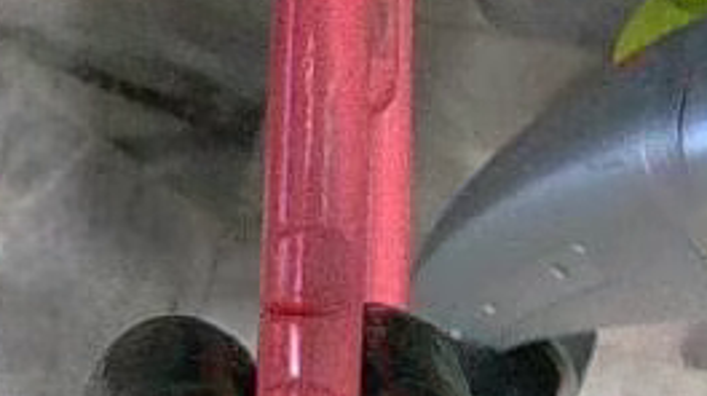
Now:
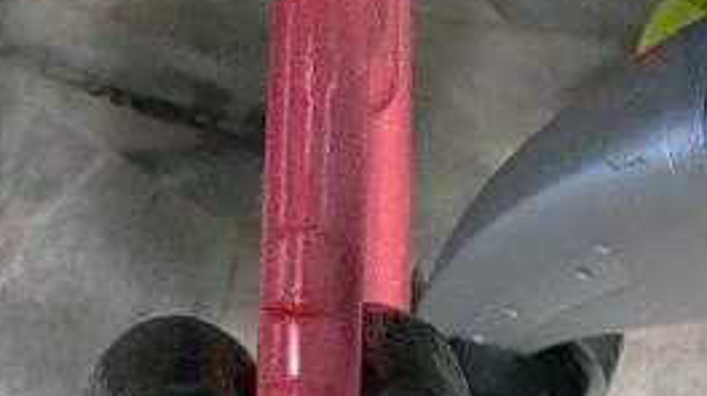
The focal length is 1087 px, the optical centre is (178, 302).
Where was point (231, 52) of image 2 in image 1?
[221, 44]
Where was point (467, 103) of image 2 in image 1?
[452, 105]
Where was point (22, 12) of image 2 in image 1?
out of view
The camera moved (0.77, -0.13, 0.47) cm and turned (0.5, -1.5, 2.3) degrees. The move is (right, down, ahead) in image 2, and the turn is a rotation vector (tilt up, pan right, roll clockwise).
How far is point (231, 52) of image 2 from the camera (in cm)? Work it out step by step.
In image 1: (221, 44)
Lens distortion: small
Corrected for the turn = (221, 44) rotated by (-0.5, 1.5, -2.3) degrees = (239, 52)
Shift in x = 239 - 231 = 8 px, too small to triangulate
Depth by eye ≈ 97.0 cm
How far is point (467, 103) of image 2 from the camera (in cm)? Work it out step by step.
In image 1: (452, 105)
Lens distortion: small
Corrected for the turn = (452, 105) rotated by (-0.5, 1.5, -2.3) degrees = (474, 102)
Shift in x = 474 - 467 = 7 px, too small to triangulate
Depth by eye ≈ 96.7 cm
